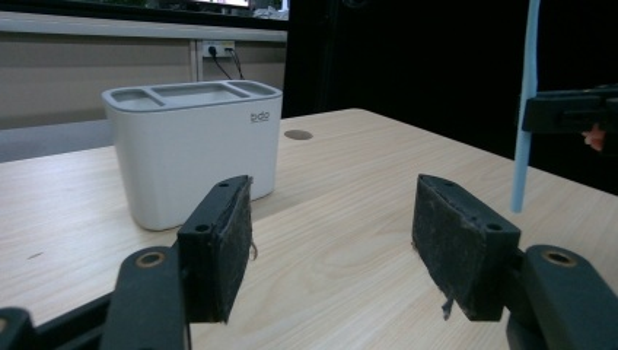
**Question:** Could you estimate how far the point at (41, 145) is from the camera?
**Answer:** Maybe 179.0 centimeters.

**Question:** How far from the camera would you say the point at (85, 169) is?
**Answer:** I'd estimate 36.7 centimeters.

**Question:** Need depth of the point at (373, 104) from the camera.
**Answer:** It's roughly 141.9 centimeters from the lens.

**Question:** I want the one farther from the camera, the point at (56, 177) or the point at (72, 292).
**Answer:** The point at (56, 177) is more distant.

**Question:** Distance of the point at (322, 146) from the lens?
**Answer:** About 50.1 centimeters.

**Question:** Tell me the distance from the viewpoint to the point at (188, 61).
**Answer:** Around 154.7 centimeters.

